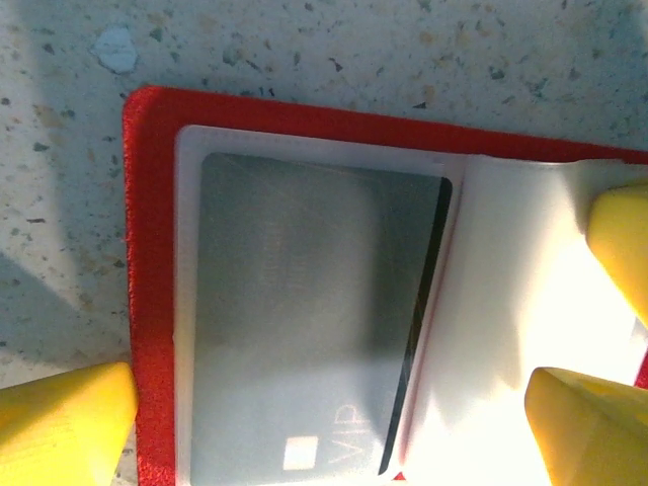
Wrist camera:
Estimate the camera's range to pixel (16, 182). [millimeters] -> 78 mm
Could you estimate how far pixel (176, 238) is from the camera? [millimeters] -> 81 mm
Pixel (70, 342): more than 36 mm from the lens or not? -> Yes
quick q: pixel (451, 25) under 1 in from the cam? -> No
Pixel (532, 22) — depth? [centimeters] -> 9.0 cm
